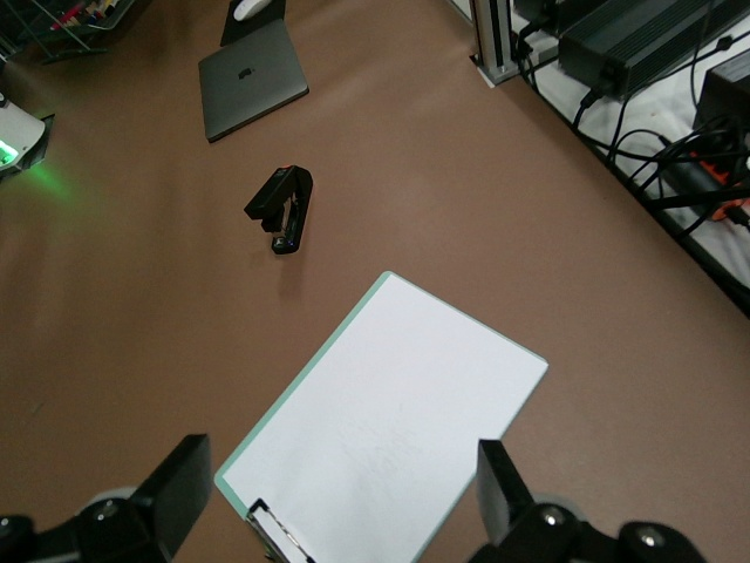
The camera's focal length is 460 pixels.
Measured from the camera, the clipboard @ (353, 469) is 18 inches away.
Viewed through the wrist-mounted camera, the clipboard @ (353, 469) is displaced vertically from the gripper's boresight by 6 inches down.
